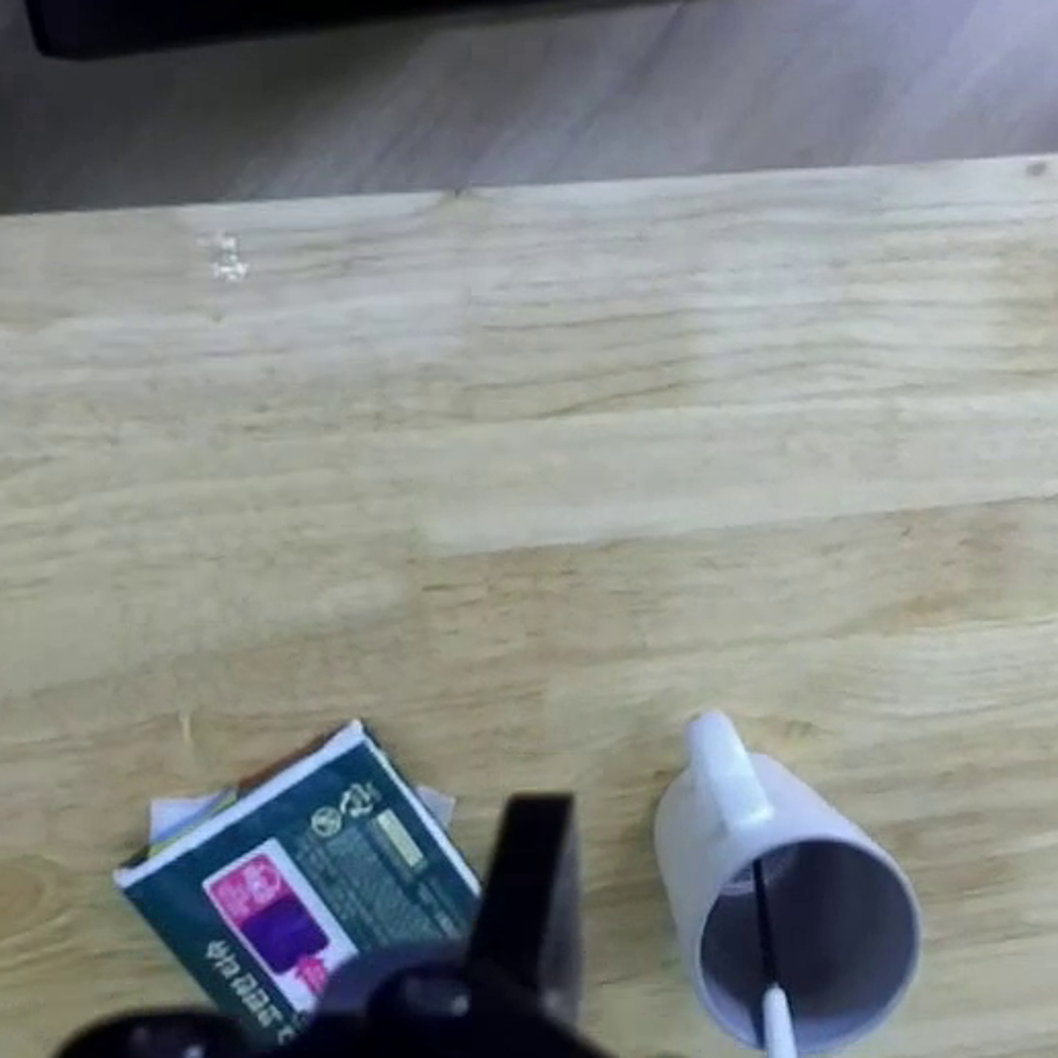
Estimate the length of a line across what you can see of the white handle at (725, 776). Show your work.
Actual span ≈ 4.2 cm
Opposite edges: (700, 717), (746, 824)
Span in pixels = √((746 - 700)² + (824 - 717)²) = 116 px
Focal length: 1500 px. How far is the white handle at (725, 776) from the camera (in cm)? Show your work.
Distance = focal length · actual span / span in pixels = 1500 · 4.2 / 116 = 54.3 cm
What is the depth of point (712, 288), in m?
0.592
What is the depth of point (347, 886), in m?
0.591
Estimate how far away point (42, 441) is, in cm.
55.7
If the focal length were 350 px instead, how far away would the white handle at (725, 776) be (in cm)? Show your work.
Distance = focal length · actual span / span in pixels = 350 · 4.2 / 116 = 12.7 cm
